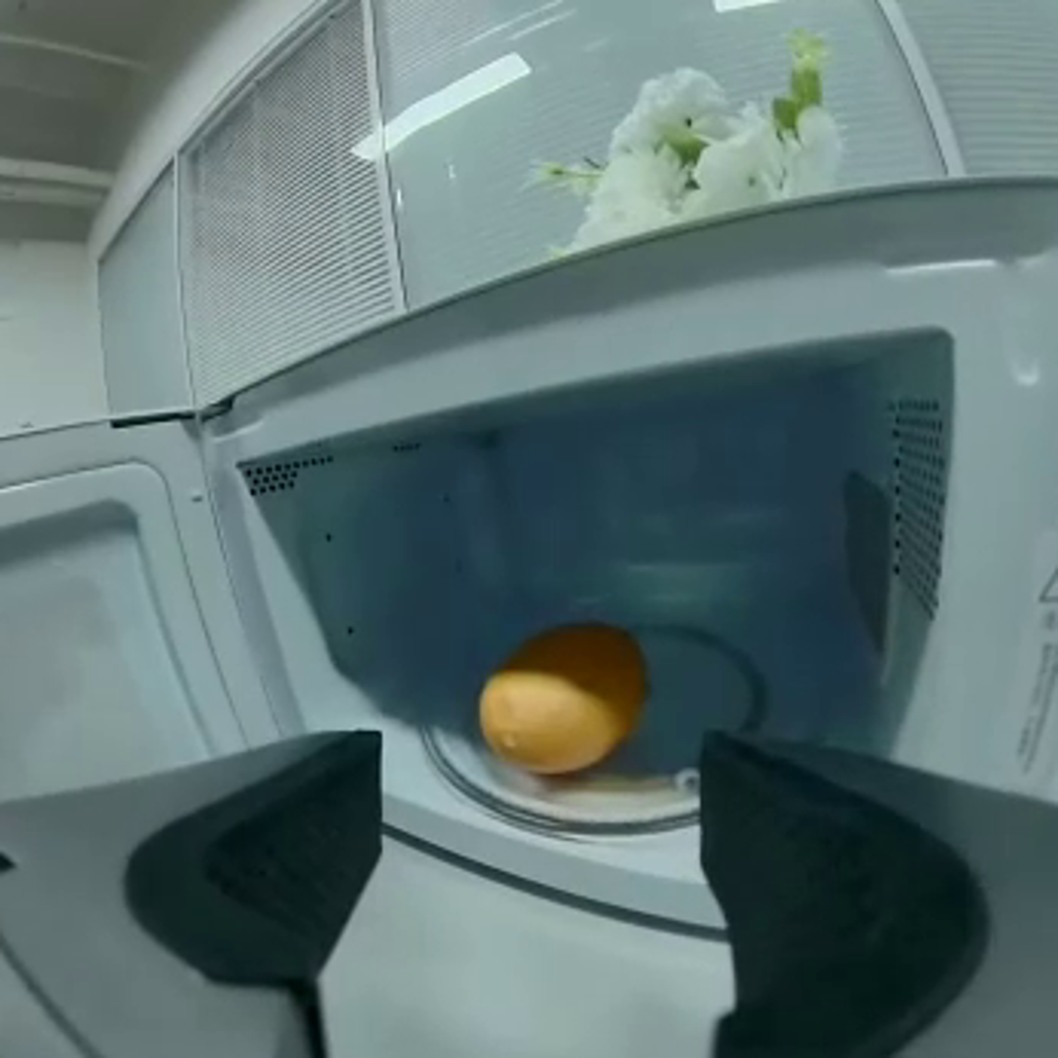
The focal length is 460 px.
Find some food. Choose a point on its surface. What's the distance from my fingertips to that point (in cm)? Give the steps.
Where the fingertips would meet: at (501, 729), depth ≈ 10.7 cm
Food: at (567, 698), depth ≈ 18.4 cm
Forward = object depth − fingertip depth = 18.4 − 10.7 = 7.7 cm
Right of the fingertips ≈ 2.3 cm
Down from the fingertips ≈ 2.5 cm
Straight-line distance = √(forward² + right² + down²) = √(7.7² + 2.3² + 2.5²) = 8.4 cm
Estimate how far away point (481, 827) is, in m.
0.182
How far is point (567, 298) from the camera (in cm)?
11.6
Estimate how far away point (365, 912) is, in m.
0.178
